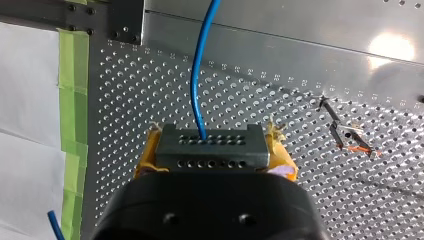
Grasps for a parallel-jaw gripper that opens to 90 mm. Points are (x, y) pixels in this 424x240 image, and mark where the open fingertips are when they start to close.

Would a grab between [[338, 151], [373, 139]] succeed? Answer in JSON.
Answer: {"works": true}

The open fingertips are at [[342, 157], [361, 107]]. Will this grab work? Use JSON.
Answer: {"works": true}

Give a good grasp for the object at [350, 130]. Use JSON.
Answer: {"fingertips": [[340, 151], [358, 113]]}

